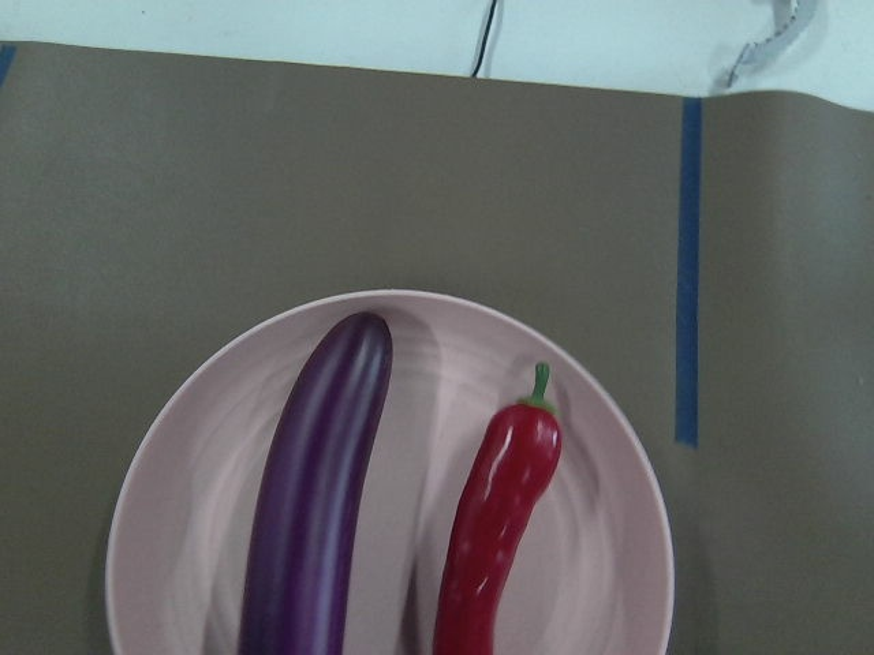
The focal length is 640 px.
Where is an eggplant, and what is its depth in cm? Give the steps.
Pixel: (302, 542)
Edge pixels: (262, 476), (361, 493)
Size in pixels = sqrt((361 - 262)^2 + (493 - 476)^2) = 100 px
Actual size: about 4.0 cm
Distance = focal length * actual size / size in pixels = 640 * 4.0 / 100 = 25.6 cm
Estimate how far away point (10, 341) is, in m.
0.322
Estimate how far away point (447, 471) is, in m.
0.288
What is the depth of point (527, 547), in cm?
27.7
